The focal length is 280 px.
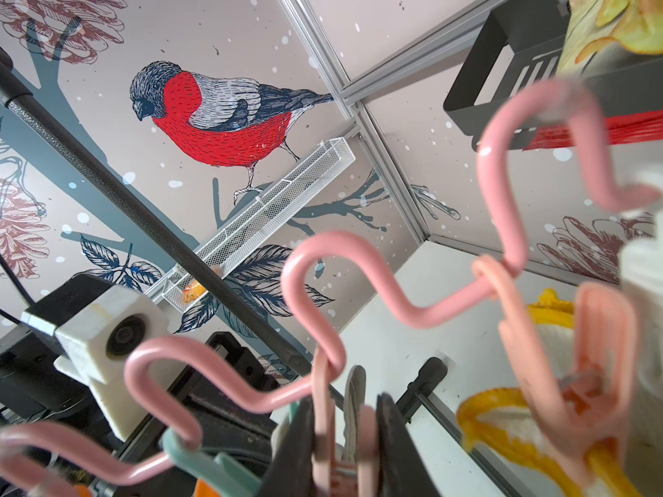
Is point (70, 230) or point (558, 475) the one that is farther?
point (70, 230)

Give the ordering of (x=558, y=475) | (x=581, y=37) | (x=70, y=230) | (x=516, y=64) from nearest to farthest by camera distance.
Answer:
(x=558, y=475) → (x=581, y=37) → (x=516, y=64) → (x=70, y=230)

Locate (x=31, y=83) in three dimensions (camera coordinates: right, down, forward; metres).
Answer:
(-0.490, -0.251, 0.478)

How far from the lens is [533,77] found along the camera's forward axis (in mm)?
276

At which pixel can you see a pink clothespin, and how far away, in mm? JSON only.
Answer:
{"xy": [323, 429], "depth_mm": 74}

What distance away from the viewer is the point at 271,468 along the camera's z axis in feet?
0.22

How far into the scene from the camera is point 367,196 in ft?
2.47

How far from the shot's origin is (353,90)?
1.921ft

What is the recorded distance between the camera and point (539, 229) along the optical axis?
1.656 feet

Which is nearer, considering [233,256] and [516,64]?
[516,64]

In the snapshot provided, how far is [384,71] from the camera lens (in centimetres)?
47.9

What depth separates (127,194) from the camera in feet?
0.82

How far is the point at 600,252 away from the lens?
43.3cm

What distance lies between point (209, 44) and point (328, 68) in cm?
24.3

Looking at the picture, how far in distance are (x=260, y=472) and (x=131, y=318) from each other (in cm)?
10.8

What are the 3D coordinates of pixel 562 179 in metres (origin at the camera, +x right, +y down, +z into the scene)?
(0.360, -0.101, 0.417)

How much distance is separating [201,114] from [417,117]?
17.34 inches

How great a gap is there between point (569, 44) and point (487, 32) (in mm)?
113
